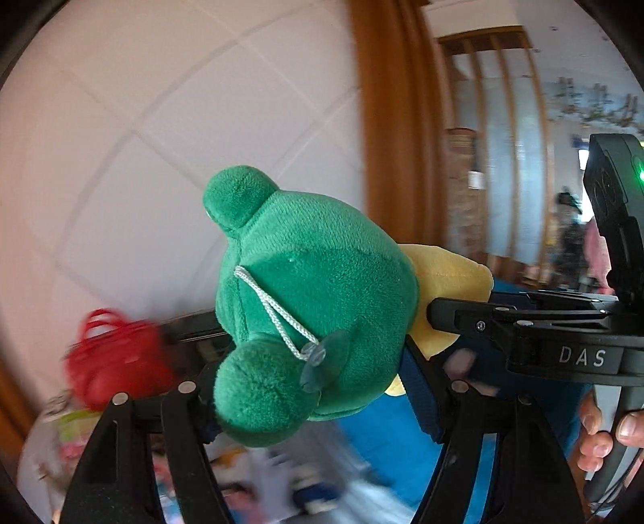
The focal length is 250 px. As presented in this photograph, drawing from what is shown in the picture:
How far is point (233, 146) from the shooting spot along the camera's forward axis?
599 mm

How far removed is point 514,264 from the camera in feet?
3.814

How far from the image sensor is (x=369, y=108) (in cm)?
71.7

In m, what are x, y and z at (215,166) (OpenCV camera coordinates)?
(-0.291, -0.291, 0.588)

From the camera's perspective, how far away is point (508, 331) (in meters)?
0.081

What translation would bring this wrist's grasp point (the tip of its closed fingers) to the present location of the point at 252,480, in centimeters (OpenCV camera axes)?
(-10.9, 29.0, 14.6)

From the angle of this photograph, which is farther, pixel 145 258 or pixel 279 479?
pixel 145 258

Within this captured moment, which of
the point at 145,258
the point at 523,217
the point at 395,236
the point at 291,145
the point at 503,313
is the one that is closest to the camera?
the point at 503,313

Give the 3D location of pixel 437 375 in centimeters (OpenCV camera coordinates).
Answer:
(4.2, 3.7, 7.8)

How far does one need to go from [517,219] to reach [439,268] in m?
1.497

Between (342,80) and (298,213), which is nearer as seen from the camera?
(298,213)

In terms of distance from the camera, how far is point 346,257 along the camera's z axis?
88 mm

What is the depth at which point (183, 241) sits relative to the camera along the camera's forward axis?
1.944 ft

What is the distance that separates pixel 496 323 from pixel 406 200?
857mm

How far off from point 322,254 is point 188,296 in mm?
670

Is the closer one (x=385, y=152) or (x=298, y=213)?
(x=298, y=213)

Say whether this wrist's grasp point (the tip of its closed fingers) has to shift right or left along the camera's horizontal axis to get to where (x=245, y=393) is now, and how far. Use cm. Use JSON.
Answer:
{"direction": "left", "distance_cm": 2.1}

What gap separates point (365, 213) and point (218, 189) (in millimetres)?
870

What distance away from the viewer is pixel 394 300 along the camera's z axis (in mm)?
96

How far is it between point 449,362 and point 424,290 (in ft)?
1.579

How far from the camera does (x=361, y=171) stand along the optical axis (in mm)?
873

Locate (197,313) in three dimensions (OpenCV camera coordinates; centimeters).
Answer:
(-35.2, 11.4, 63.4)

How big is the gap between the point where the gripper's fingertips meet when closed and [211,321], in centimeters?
55.7

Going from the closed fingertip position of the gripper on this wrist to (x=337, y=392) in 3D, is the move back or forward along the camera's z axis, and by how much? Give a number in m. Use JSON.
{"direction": "back", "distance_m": 0.049}

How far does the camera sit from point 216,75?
492 millimetres

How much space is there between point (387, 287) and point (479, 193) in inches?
52.87

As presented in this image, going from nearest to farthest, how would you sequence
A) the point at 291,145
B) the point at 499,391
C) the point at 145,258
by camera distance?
the point at 499,391 → the point at 145,258 → the point at 291,145
